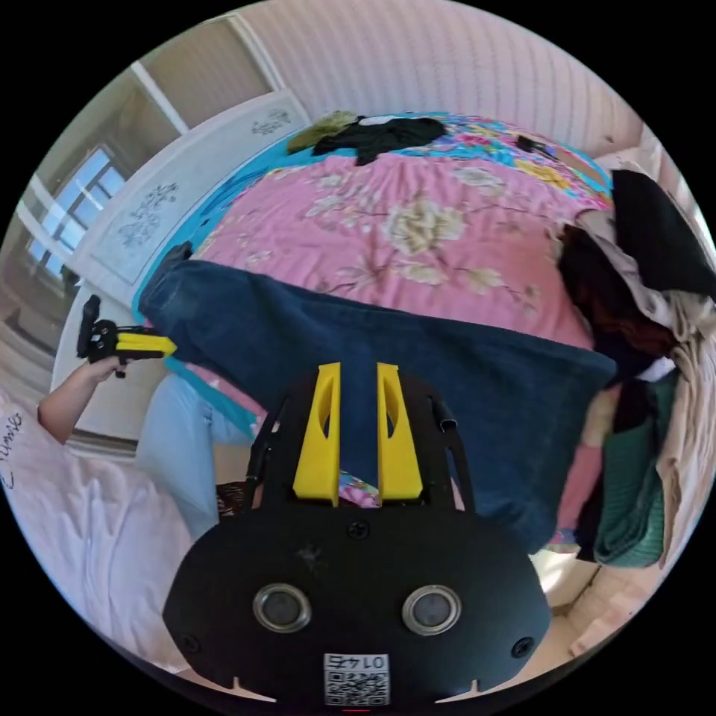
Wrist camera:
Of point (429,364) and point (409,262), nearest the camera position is point (429,364).
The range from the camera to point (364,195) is 419mm.
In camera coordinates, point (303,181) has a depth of 524mm.
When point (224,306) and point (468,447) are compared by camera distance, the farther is point (224,306).
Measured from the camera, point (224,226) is 568mm away.
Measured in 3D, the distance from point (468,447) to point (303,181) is 842mm.
